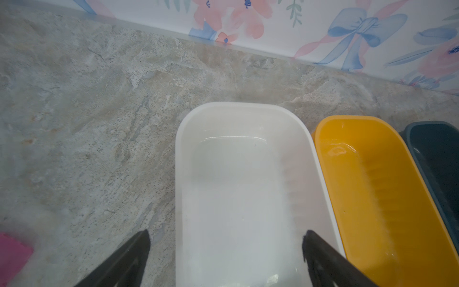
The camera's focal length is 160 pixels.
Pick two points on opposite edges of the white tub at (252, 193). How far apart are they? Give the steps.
Real size ≈ 16.2 cm
Edges: (175, 194), (328, 194)
Size in the image = 328 - 175 = 153 px
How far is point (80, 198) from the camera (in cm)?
18.1
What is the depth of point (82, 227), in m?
0.17
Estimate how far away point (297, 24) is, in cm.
30.8
